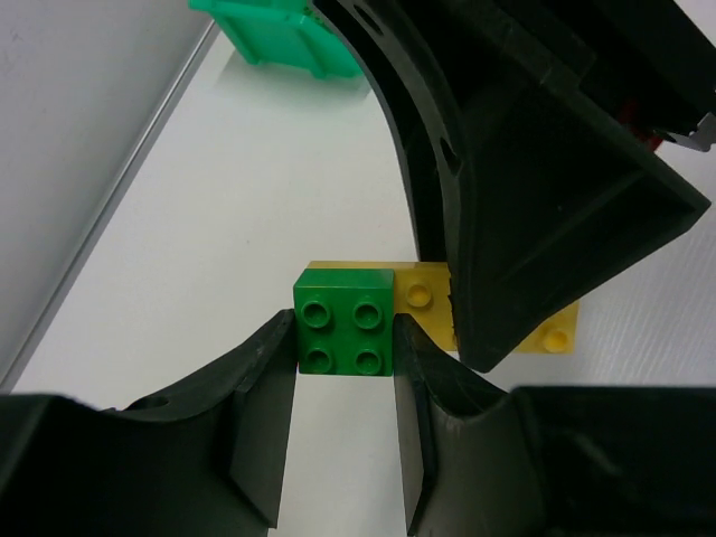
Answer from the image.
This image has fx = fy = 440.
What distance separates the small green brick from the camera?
The camera's distance to the small green brick comes out to 13.5 cm.
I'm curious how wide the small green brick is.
Measured across, the small green brick comes to 2.9 cm.
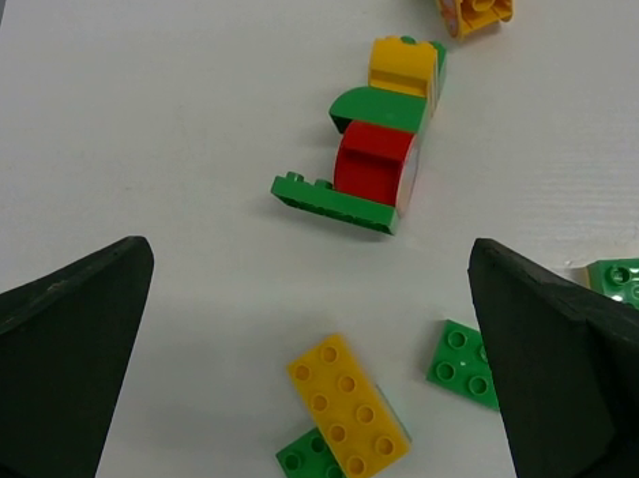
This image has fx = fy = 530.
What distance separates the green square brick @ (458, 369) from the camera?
The camera's distance to the green square brick @ (458, 369) comes out to 25.6 cm.
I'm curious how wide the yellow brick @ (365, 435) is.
Measured across, the yellow brick @ (365, 435) comes to 3.3 cm.
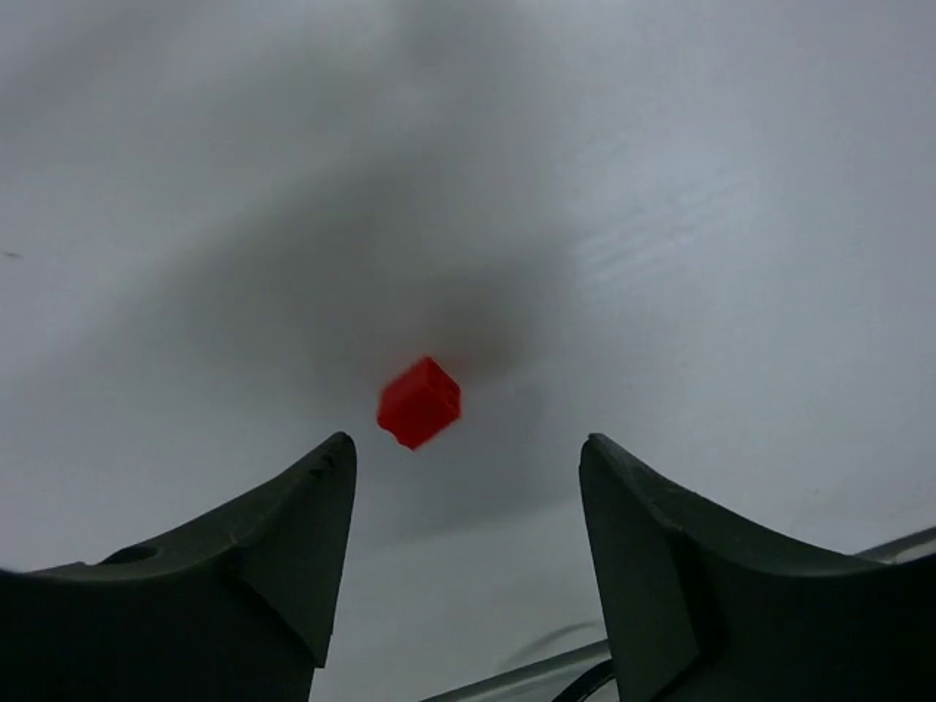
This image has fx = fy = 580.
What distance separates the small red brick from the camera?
The camera's distance to the small red brick comes out to 16.5 cm.
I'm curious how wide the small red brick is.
Measured across, the small red brick comes to 2.5 cm.
